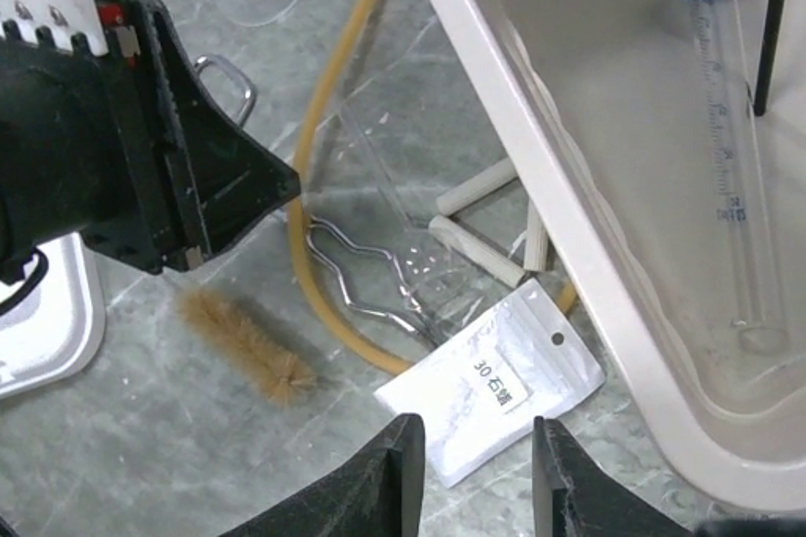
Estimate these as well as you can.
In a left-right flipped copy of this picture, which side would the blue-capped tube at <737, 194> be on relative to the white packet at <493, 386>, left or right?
left
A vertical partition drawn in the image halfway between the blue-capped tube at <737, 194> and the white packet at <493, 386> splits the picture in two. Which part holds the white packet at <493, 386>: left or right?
left
